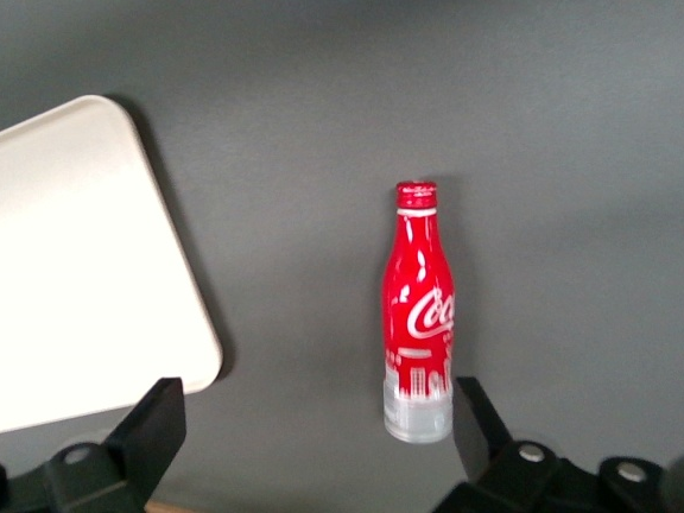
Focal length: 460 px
Tip to tip, the coke bottle at <419, 317> measures about 182 mm.
Checking the tray at <65, 265> against the coke bottle at <419, 317>, the farther from the camera turns out to be the tray.
The coke bottle at <419, 317> is roughly 48 mm across.
